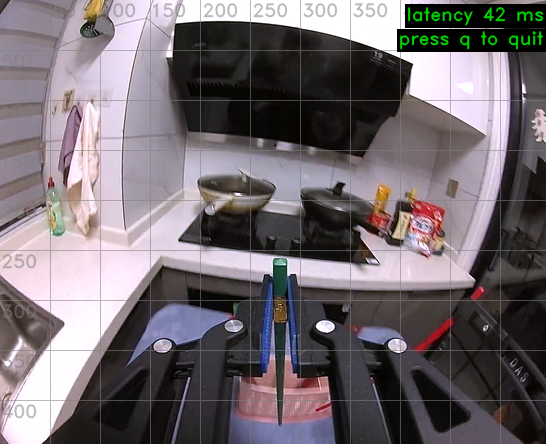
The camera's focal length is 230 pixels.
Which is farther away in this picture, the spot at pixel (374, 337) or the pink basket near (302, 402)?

spot at pixel (374, 337)

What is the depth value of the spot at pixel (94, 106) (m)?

0.51

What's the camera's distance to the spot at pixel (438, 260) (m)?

0.94

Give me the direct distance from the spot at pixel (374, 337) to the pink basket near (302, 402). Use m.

0.36

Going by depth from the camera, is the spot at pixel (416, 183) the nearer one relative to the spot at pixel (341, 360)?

no

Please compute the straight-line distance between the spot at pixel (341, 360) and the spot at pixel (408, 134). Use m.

1.40

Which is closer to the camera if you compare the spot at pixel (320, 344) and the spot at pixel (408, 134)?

spot at pixel (320, 344)

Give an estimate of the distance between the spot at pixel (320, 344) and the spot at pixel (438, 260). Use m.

1.20

